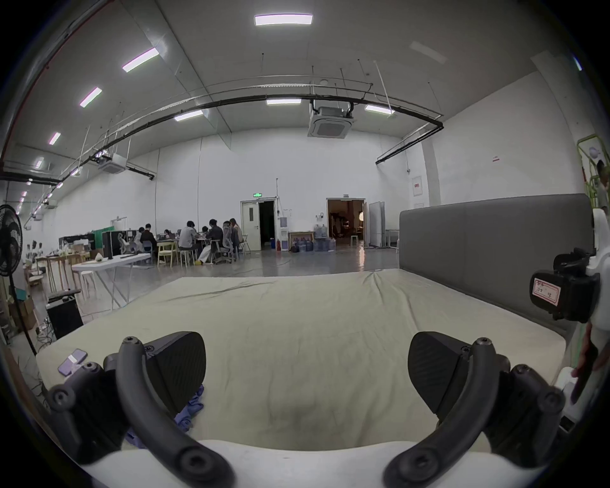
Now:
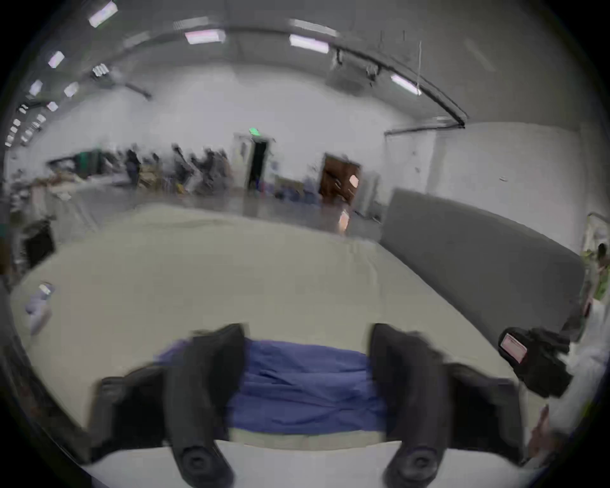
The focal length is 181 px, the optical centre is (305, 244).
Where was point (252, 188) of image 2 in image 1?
[268, 249]
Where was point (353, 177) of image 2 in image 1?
[359, 213]
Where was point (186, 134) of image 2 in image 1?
[193, 208]
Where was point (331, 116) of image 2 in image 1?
[323, 161]
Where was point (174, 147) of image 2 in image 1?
[188, 222]
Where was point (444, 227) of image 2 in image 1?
[455, 231]
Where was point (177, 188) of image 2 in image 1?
[194, 260]
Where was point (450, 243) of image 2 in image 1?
[465, 244]
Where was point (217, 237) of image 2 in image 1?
[246, 299]
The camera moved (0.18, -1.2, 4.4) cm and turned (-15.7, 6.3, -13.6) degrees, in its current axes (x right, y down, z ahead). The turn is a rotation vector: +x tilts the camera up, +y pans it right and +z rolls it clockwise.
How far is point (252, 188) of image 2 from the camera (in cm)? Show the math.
Match in image 1: (268, 249)
Lens distortion: small
Corrected for the turn = (268, 249) rotated by (15.7, -6.3, 13.6) degrees = (251, 186)
Parallax in y = 186 − 188 = -2 px, too small to triangulate
Depth by eye ≈ 695.1 cm
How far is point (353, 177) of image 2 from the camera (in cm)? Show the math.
Match in image 1: (359, 213)
Lens distortion: small
Corrected for the turn = (359, 213) rotated by (15.7, -6.3, 13.6) degrees = (353, 173)
Parallax in y = 173 − 177 = -4 px, too small to triangulate
Depth by eye ≈ 746.0 cm
